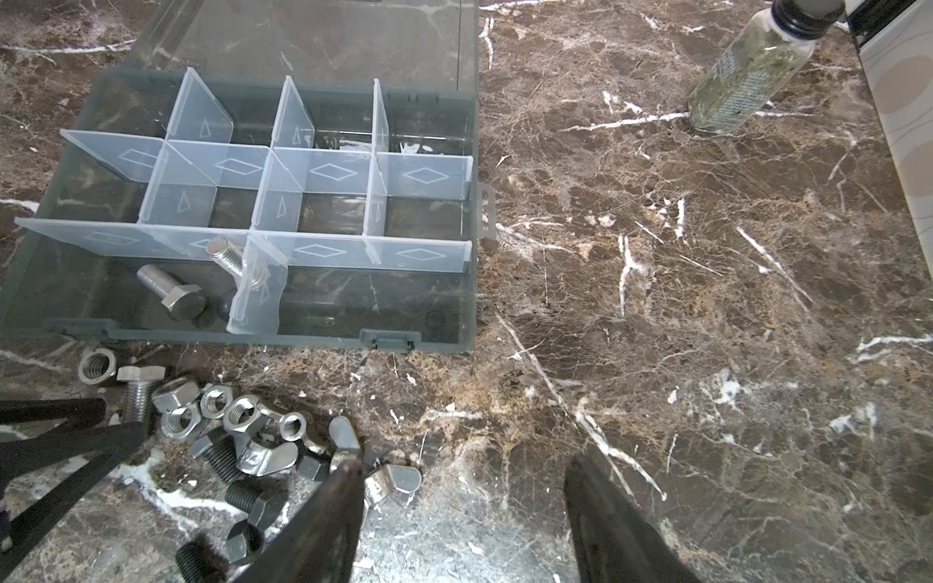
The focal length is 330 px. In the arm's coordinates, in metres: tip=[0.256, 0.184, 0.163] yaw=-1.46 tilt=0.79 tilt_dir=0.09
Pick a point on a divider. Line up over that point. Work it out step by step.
Divider: at (258, 293)
Going straight down, the gripper lands at: (458, 434)
Gap right in the image ≈ -0.137 m
Gap up in the image ≈ 0.088 m
Image right, in the arm's axes = (cos(yaw), sin(yaw)) = (cos(-1.46), sin(-1.46)) = (0.111, -0.994)
Image up, in the arm's axes = (-sin(yaw), cos(yaw)) = (0.994, 0.111)
Move = gap right × image right + gap up × image up = -0.137 × (0.111, -0.994) + 0.088 × (0.994, 0.111) = (0.072, 0.146) m
Target = tip + move = (0.256, 0.184) + (0.072, 0.146) = (0.328, 0.330) m
Length of the move = √(0.072² + 0.146²) = 0.163 m
Lined up already (within 0.02 m)? 0.163 ≥ 0.02, so no
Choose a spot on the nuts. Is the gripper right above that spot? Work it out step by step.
Nuts: at (212, 403)
Going straight down, the gripper lands at: (458, 434)
Gap right in the image ≈ -0.175 m
Gap up in the image ≈ 0.020 m
Image right, in the arm's axes = (cos(yaw), sin(yaw)) = (cos(-1.46), sin(-1.46)) = (0.111, -0.994)
Image up, in the arm's axes = (-sin(yaw), cos(yaw)) = (0.994, 0.111)
Move = gap right × image right + gap up × image up = -0.175 × (0.111, -0.994) + 0.020 × (0.994, 0.111) = (0.000, 0.176) m
Target = tip + move = (0.256, 0.184) + (0.000, 0.176) = (0.256, 0.360) m
Length of the move = √(0.000² + 0.176²) = 0.176 m
Lined up (within 0.02 m)? 0.176 ≥ 0.02, so no
